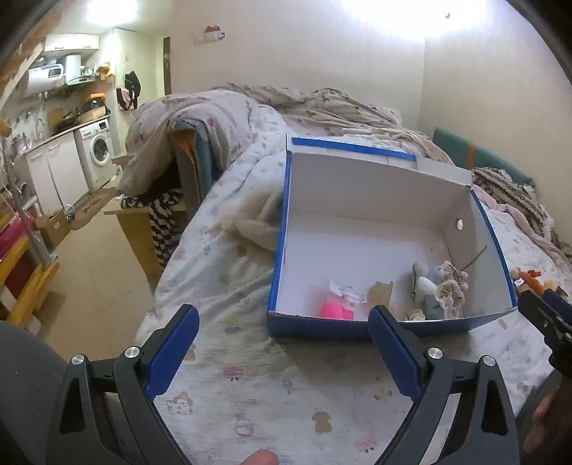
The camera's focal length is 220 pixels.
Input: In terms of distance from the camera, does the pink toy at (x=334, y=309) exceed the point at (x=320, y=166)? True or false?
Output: false
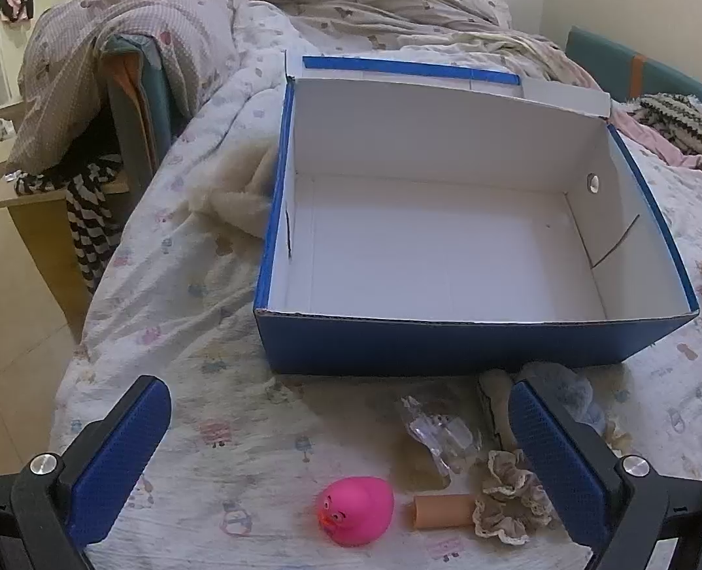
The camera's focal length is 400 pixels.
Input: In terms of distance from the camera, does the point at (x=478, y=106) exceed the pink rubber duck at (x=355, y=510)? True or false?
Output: true
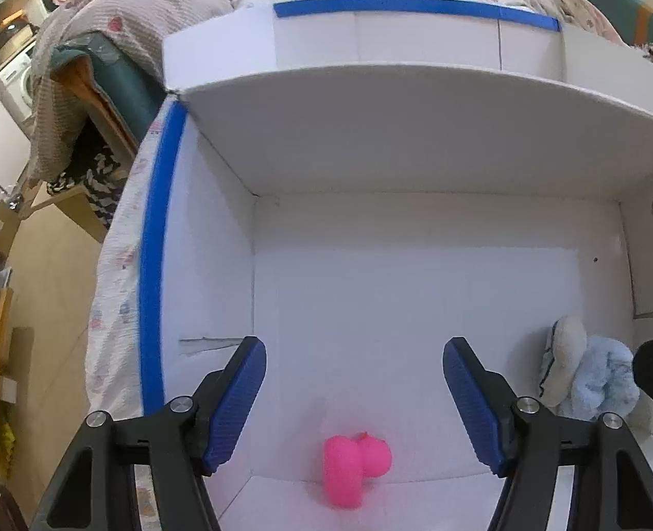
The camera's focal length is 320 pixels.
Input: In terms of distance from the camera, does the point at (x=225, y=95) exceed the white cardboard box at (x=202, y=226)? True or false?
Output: false
